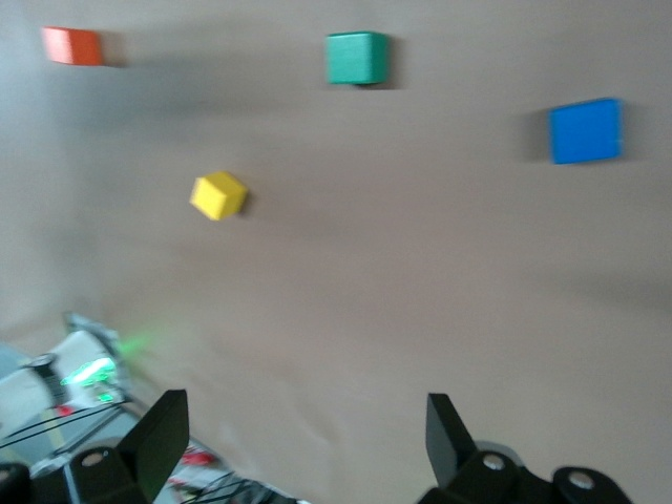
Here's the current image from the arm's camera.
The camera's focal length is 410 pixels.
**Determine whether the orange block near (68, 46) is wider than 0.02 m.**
Yes

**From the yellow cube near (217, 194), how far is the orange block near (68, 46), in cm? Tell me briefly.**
Going straight from the yellow cube near (217, 194) to the orange block near (68, 46) covers 33.7 cm.

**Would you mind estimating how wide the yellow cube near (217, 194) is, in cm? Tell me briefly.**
Edge to edge, the yellow cube near (217, 194) spans 7.5 cm.

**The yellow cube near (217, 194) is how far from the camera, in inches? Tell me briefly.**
The yellow cube near (217, 194) sits 22.9 in from the camera.

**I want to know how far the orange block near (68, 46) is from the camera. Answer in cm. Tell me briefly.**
The range from the camera to the orange block near (68, 46) is 61.7 cm.

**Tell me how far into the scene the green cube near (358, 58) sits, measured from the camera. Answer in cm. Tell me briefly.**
The camera sees the green cube near (358, 58) at a depth of 41.7 cm.

